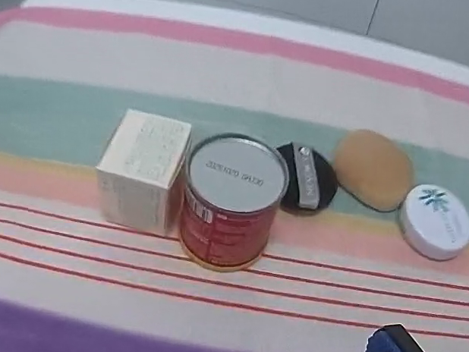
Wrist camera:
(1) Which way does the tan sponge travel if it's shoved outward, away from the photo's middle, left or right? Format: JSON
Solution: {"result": "right"}
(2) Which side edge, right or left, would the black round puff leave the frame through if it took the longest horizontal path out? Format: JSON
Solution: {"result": "left"}
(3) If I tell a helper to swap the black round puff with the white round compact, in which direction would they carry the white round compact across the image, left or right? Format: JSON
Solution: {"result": "left"}
